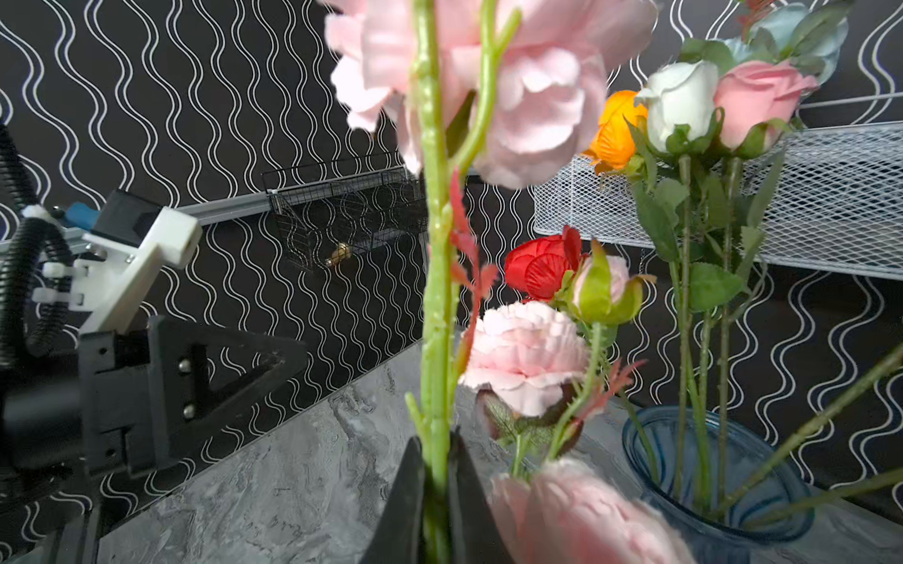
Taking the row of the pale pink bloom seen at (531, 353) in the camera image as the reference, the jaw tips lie below it.
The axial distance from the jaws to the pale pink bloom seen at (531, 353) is 0.059 metres.
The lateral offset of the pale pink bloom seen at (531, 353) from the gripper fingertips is 0.044 metres right.
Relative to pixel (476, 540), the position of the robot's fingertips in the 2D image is higher.
